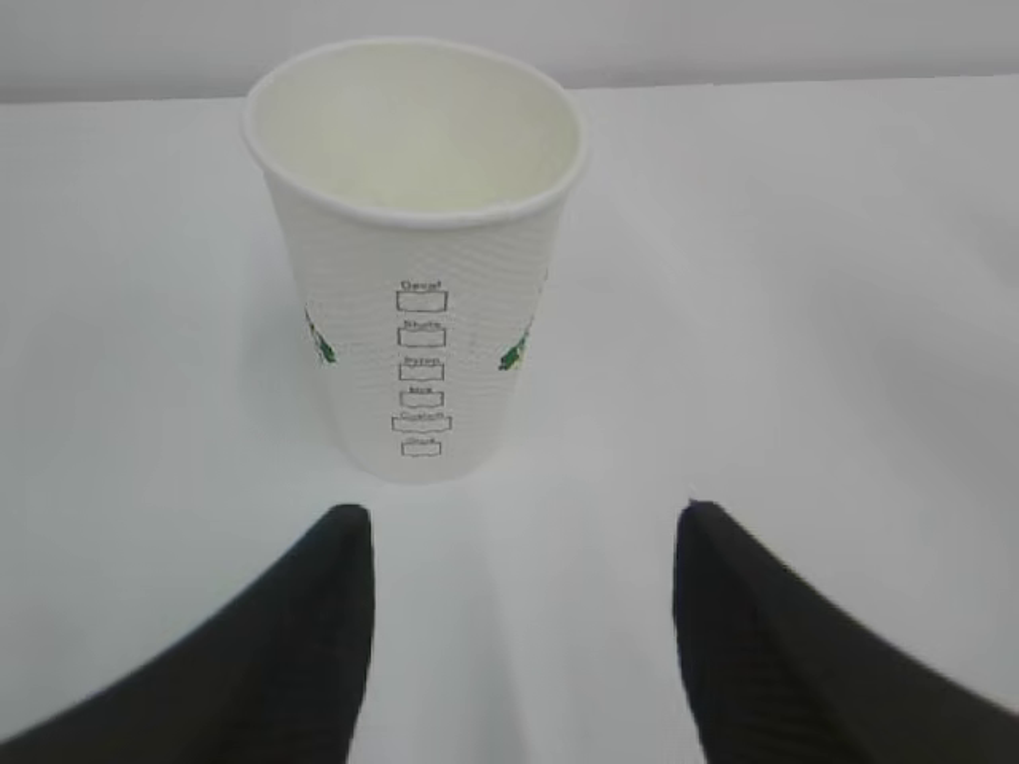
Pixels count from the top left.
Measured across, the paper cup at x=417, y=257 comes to 7.2 centimetres.
